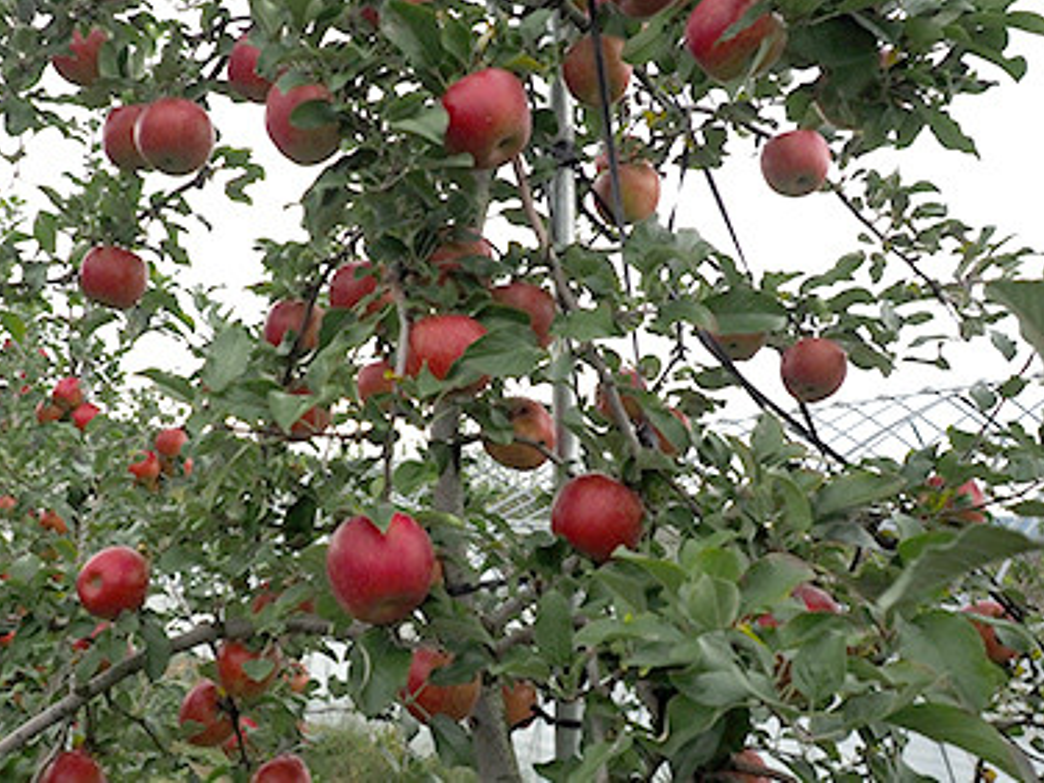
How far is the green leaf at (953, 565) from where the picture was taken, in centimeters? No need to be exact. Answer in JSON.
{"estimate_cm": 68}
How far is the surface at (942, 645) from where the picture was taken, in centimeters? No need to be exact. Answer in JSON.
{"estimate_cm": 98}
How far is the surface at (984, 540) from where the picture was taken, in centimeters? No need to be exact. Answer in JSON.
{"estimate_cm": 66}
